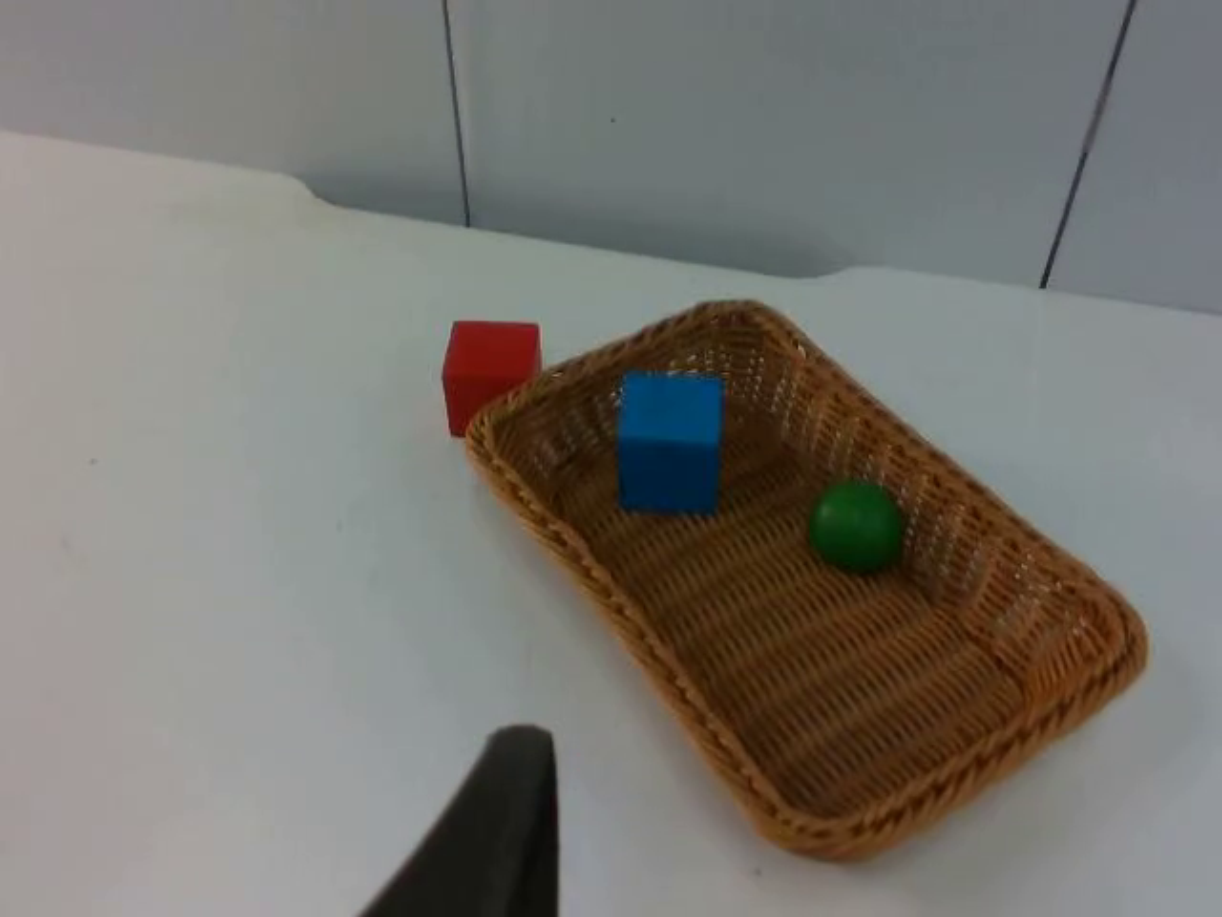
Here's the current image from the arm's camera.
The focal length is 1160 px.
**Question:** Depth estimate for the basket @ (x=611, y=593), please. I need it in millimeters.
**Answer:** Approx. 497 millimeters.

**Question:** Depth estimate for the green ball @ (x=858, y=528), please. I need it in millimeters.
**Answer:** Approx. 546 millimeters.

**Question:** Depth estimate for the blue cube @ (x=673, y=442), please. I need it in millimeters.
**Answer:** Approx. 555 millimeters.

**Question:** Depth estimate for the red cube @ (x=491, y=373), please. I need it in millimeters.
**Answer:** Approx. 623 millimeters.

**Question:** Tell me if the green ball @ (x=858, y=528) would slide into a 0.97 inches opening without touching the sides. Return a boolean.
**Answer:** False

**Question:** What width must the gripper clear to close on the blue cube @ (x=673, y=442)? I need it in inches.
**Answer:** Approx. 1.9 inches.

